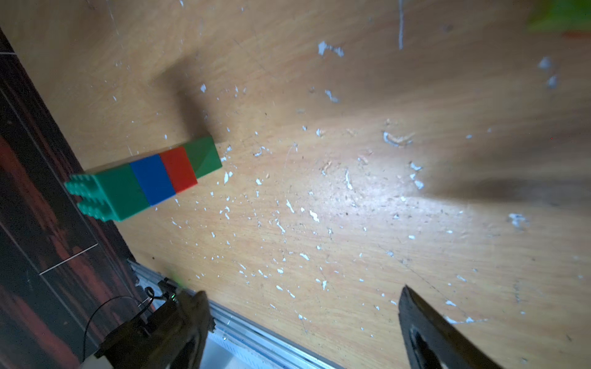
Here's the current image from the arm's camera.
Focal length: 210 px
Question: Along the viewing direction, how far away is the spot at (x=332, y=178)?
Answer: Around 14.9 cm.

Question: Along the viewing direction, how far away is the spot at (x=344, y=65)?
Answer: Around 11.6 cm.

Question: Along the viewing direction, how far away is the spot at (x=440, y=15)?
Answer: Around 8.9 cm.

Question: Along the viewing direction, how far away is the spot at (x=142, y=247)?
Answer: Around 50.5 cm.

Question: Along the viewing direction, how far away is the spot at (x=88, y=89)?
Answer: Around 30.7 cm.

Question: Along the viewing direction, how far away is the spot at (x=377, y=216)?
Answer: Around 14.2 cm.

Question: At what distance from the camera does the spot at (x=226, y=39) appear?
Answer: Around 14.9 cm.

